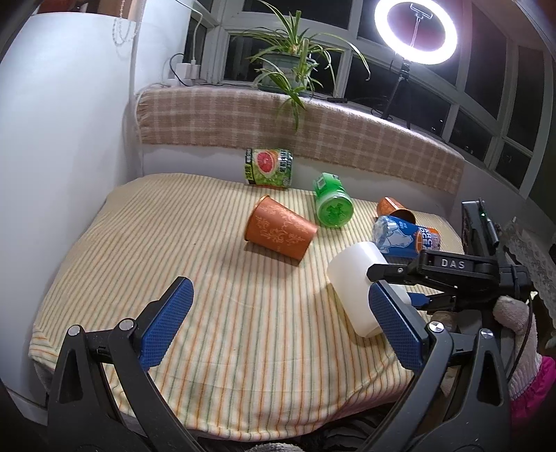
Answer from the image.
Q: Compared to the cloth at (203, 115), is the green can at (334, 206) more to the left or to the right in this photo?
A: right
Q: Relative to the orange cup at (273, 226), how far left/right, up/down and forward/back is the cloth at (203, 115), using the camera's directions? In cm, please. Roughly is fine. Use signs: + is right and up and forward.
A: -16, 24, 14
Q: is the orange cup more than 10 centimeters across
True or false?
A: False
